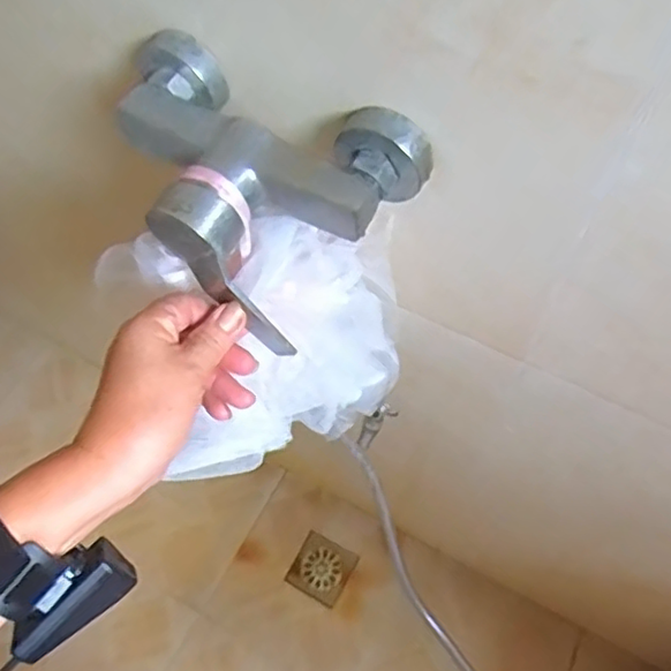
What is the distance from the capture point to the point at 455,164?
42.3cm

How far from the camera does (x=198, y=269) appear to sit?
0.425m

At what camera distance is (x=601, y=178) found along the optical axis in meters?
0.370

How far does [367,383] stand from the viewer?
50.9 cm

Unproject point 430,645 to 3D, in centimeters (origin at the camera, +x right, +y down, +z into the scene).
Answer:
(16.1, 52.5, 117.0)

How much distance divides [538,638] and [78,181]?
1.218m

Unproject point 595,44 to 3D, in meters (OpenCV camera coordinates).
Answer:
(0.116, -0.130, 0.309)

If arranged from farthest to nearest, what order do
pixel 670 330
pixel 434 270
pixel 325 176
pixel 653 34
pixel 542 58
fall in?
1. pixel 434 270
2. pixel 670 330
3. pixel 325 176
4. pixel 542 58
5. pixel 653 34

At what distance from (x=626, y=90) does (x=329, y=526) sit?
44.05 inches

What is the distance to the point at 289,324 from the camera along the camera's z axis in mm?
480

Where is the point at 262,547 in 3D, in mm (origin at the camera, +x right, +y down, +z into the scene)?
(-138, 398, 1300)

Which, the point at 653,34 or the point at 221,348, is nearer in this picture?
the point at 653,34

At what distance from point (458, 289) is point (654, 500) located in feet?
1.028

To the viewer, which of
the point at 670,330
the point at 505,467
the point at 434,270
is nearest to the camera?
the point at 670,330

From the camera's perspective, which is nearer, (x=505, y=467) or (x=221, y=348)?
(x=221, y=348)

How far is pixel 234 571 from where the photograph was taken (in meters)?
1.287

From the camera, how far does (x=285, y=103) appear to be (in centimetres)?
45.7

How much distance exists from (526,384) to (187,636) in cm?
92.0

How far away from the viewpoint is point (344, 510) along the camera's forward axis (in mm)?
1345

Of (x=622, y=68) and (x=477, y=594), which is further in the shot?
(x=477, y=594)

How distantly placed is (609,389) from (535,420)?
0.346 feet

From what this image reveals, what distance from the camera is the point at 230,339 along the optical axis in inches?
16.77

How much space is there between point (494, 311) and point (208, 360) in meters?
0.237
